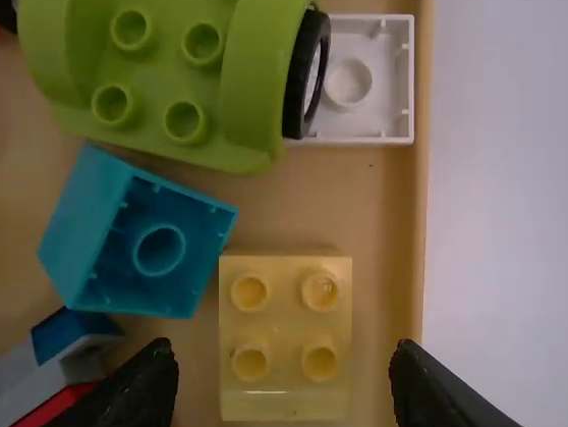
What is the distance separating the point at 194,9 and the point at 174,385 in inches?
3.31

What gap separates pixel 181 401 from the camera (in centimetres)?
11.4

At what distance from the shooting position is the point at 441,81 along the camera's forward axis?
115mm

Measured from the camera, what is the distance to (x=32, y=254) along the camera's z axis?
112mm

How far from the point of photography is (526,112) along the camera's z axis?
0.117 m

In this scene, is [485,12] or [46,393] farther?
[485,12]

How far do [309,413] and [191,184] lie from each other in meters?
0.067

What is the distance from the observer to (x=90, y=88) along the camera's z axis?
85 millimetres

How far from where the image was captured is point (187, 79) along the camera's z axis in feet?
0.269

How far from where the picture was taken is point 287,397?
0.318ft

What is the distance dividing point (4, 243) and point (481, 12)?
0.153m

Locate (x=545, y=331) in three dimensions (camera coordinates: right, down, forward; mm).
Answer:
(79, 36, 120)

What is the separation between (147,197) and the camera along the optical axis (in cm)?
8.8

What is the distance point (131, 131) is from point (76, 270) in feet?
0.105

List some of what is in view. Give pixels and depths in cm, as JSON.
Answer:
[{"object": "pale yellow block", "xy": [286, 320], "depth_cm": 9.6}, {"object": "teal block", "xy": [87, 234], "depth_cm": 8.6}]

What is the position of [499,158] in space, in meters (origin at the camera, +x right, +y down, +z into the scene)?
(0.063, -0.016, 0.117)

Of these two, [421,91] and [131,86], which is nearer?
[131,86]
